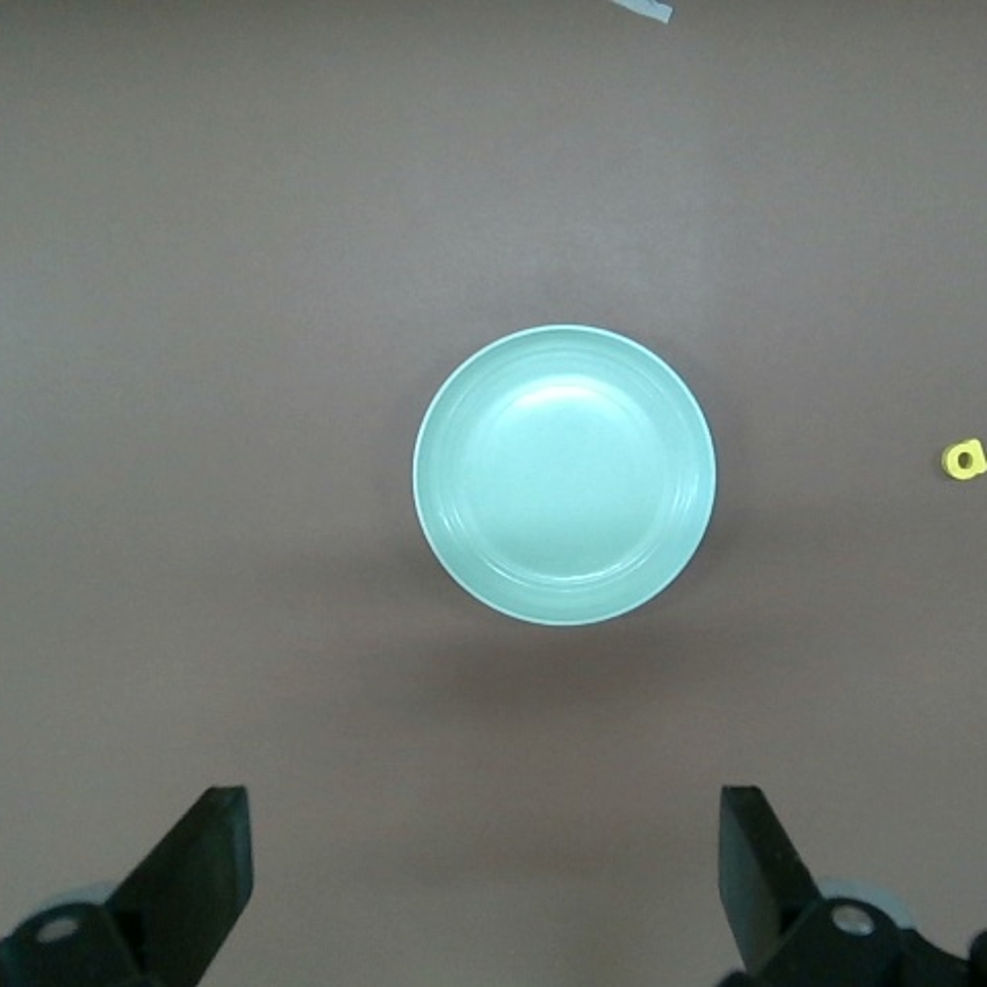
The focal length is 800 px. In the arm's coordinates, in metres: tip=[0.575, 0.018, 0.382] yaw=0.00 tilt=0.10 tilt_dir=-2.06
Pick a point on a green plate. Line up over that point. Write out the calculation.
Green plate: at (566, 473)
Spot straight below the gripper: (547, 496)
Offset right in the image ≈ 0.013 m
Offset up in the image ≈ 0.016 m
Image right, in the arm's axes = (cos(yaw), sin(yaw)) = (cos(0.00), sin(0.00)) = (1.000, 0.000)
Image up, in the arm's axes = (-sin(yaw), cos(yaw)) = (0.000, 1.000)
Move = offset right × image right + offset up × image up = 0.013 × (1.000, 0.000) + 0.016 × (0.000, 1.000) = (0.013, 0.016) m
New position = tip + move = (0.575, 0.018) + (0.013, 0.016) = (0.588, 0.034) m
Distance to move = √(0.013² + 0.016²) = 0.021 m
Lined up before the move (within 0.02 m)? 0.021 ≥ 0.02, so no
